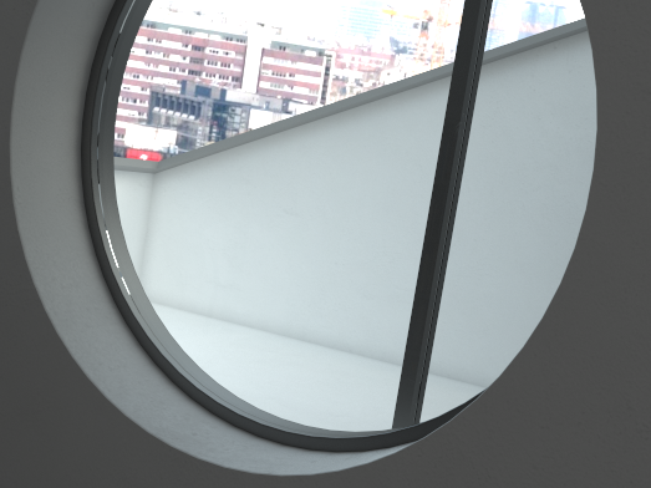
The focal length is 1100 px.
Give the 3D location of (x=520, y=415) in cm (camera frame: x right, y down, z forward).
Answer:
(38, 33, 211)

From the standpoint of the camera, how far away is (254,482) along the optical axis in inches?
94.6

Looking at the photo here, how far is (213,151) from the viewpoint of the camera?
75.1 ft

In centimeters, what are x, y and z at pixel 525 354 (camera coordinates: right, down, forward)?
(38, 21, 211)

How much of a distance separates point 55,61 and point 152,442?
3.34 ft

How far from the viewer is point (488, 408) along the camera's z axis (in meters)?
2.14

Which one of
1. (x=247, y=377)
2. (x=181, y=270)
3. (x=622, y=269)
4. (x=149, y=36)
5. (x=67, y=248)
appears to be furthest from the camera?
(x=149, y=36)

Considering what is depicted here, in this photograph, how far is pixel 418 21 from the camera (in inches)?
1320

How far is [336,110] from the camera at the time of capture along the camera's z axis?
22726 millimetres

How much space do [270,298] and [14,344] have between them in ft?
66.1

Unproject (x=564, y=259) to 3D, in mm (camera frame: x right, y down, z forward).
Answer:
(8369, 553, 38759)

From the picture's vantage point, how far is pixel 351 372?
2211 cm

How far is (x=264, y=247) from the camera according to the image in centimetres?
2293

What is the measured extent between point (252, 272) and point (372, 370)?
3239 mm

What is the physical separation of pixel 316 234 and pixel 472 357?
17.6 m

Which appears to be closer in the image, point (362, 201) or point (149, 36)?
point (362, 201)

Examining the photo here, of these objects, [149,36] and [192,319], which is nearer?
[192,319]

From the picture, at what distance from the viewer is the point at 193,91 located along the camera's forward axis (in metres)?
32.9

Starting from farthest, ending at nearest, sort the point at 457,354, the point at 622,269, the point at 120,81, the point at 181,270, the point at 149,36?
the point at 457,354, the point at 149,36, the point at 181,270, the point at 120,81, the point at 622,269

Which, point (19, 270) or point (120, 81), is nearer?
point (19, 270)

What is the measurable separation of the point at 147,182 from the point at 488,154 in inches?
748

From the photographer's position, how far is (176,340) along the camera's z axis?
72.1 feet

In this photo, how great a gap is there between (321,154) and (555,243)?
59.2 ft
